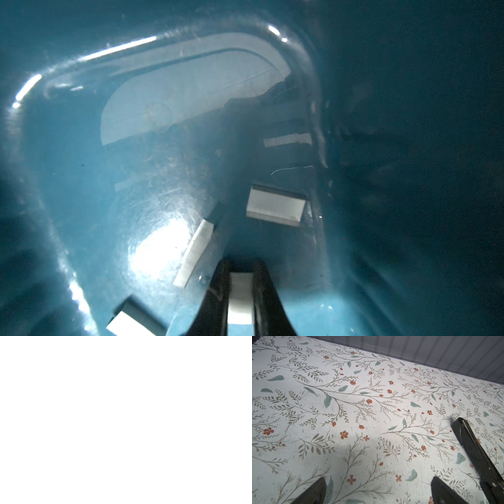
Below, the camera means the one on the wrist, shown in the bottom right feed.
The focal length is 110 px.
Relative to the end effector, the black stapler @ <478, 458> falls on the right.
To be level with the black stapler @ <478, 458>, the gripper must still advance 110 mm.
